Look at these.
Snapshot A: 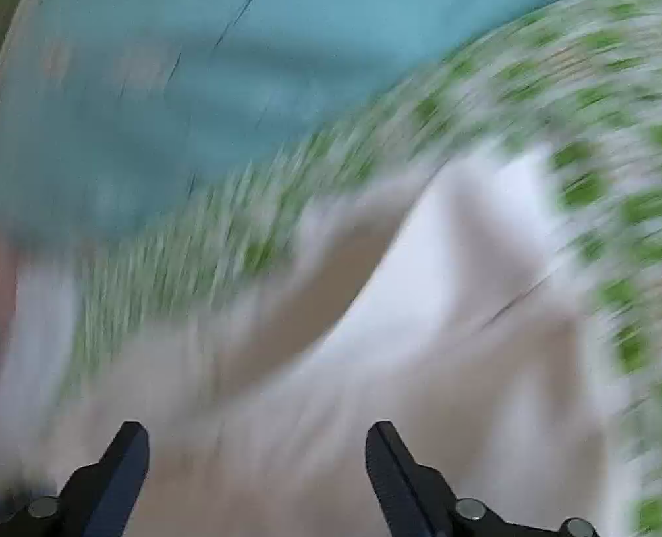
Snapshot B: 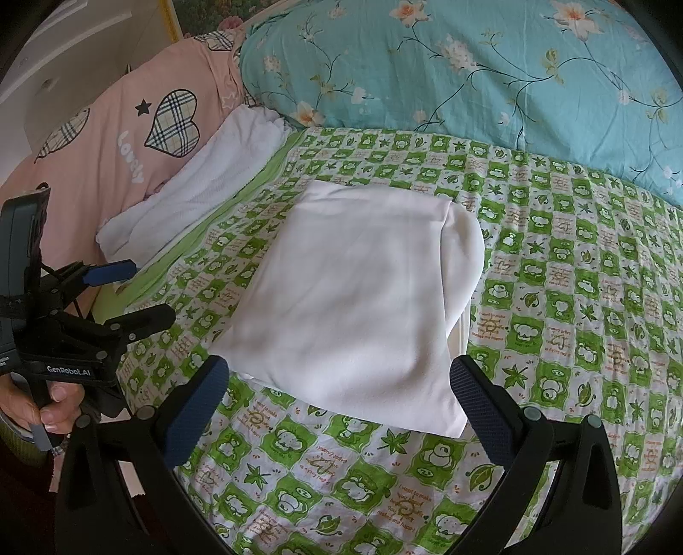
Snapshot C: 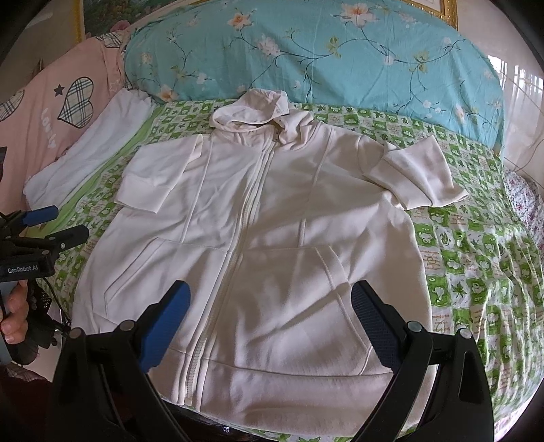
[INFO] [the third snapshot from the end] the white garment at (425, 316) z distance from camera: 0.228 metres
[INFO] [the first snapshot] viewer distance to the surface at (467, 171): 0.255 metres
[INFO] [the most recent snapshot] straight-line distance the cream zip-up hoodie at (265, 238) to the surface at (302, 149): 0.258 metres
